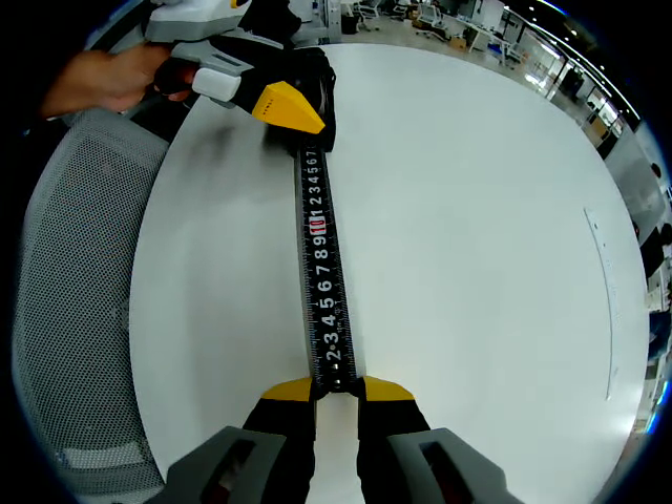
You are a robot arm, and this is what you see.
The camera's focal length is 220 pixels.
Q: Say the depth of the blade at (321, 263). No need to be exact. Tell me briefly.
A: 12 cm.
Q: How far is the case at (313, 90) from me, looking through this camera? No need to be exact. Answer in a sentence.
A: The case at (313, 90) sits about 13 cm away.
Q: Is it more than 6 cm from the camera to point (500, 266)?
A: yes
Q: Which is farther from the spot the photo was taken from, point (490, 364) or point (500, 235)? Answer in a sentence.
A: The more distant is point (500, 235).
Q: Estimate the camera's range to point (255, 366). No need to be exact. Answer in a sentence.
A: Its depth is about 13 cm.
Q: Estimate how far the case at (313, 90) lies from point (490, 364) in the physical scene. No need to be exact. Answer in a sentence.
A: It comes to 24 cm.
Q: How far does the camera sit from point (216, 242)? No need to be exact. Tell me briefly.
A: Depth: 15 cm.
